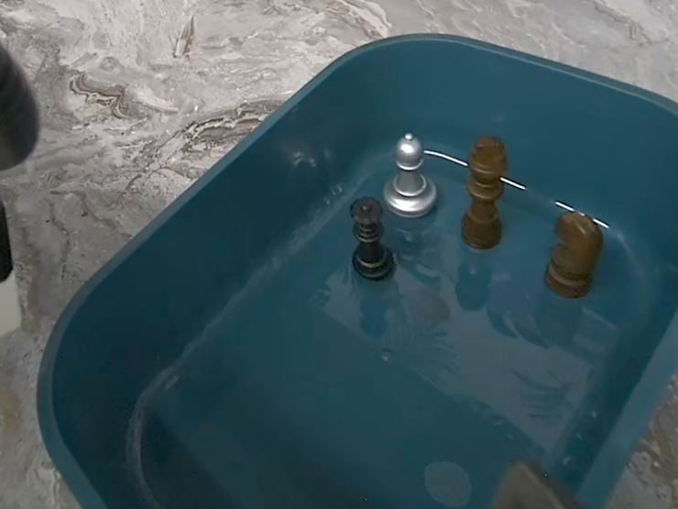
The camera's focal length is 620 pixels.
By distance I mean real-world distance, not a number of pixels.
From the spot at pixel (x=199, y=278) to the spot at pixel (x=618, y=356) it is one hundred sixty-eight millimetres.
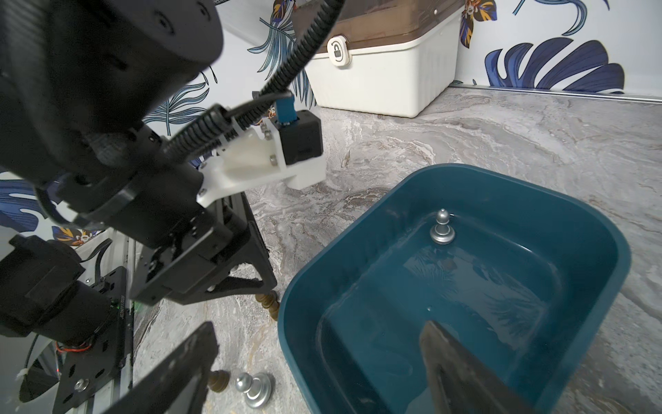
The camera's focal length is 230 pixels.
From the spot at pixel (x=489, y=395) to the spot at pixel (x=436, y=312) it is one hundred seventy-five millimetres.
